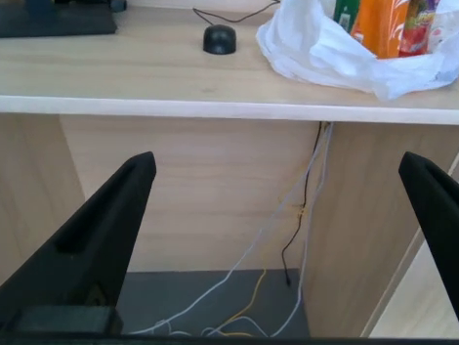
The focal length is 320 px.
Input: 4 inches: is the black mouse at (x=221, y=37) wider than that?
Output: No
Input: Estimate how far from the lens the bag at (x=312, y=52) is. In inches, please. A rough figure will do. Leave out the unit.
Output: 13
